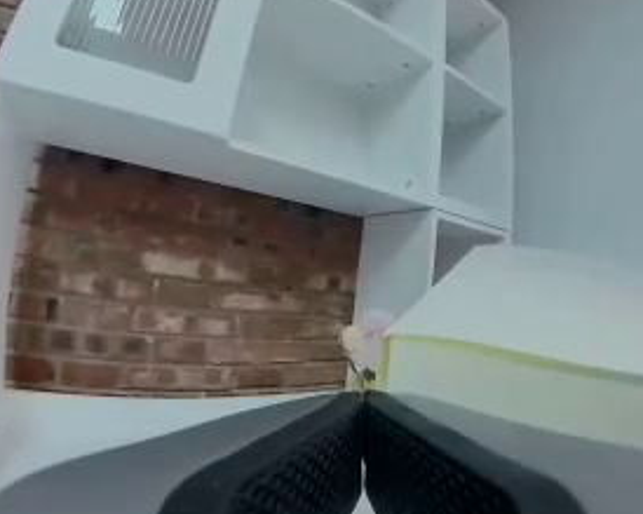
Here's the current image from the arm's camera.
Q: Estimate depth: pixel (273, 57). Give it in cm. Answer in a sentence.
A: From where the picture was taken, pixel (273, 57) is about 73.4 cm away.
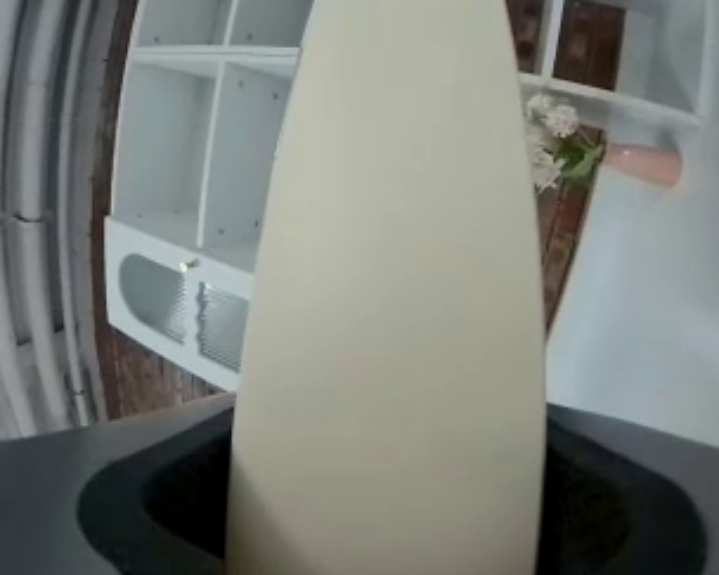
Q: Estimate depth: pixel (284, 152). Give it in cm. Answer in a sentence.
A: From where the picture was taken, pixel (284, 152) is about 7.7 cm away.
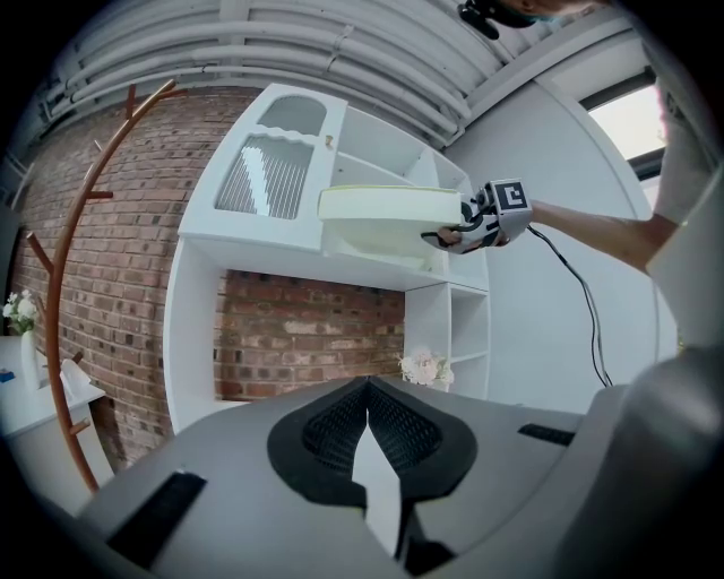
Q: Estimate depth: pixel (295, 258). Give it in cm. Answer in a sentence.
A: From where the picture was taken, pixel (295, 258) is about 38.3 cm away.
